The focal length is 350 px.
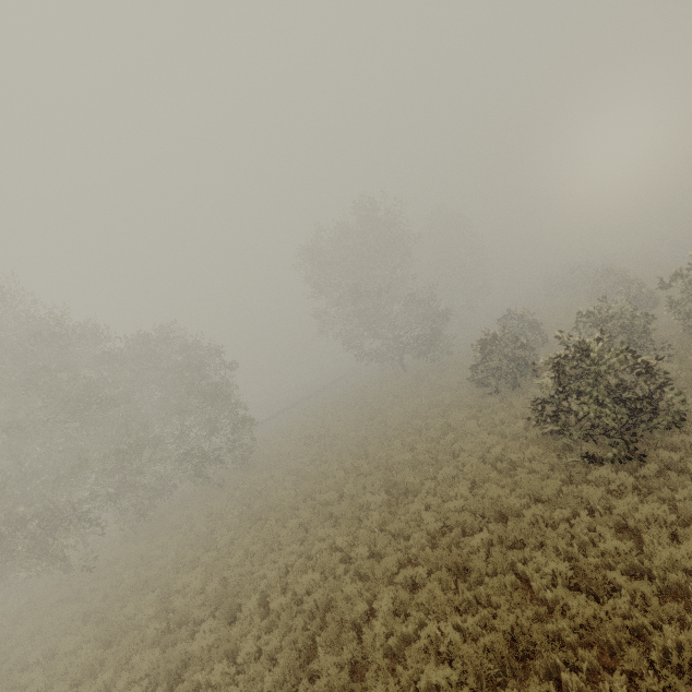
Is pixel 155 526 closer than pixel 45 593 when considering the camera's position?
No

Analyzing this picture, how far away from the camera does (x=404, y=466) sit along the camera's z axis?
15.1 meters

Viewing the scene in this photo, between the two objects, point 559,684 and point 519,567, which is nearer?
point 559,684

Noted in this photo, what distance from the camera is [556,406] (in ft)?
35.1

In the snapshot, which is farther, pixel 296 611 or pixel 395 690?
pixel 296 611

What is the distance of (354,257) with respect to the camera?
34.2 metres

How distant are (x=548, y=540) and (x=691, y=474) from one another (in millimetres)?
4117

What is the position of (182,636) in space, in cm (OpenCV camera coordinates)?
(-479, 855, 1027)

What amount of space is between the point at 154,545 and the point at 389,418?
14.9 meters

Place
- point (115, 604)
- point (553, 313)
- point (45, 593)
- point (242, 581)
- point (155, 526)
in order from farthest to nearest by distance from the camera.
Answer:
point (553, 313)
point (155, 526)
point (45, 593)
point (115, 604)
point (242, 581)

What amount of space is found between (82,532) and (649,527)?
2225 cm

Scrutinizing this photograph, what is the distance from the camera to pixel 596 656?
223 inches

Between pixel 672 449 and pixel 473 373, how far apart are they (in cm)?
1013

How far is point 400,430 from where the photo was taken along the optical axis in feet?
64.5

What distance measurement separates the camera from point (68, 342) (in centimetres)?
1986

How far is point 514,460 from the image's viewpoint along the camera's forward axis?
11.9 meters

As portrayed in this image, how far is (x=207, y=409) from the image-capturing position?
875 inches

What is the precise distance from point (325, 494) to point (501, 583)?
8711 millimetres

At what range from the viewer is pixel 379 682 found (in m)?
6.16

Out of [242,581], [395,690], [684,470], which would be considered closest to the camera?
[395,690]

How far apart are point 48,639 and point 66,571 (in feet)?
22.2

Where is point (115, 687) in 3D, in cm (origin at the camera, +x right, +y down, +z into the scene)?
(-621, 918, 942)

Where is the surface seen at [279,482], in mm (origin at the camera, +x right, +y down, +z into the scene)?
(-3716, 7714, 19666)
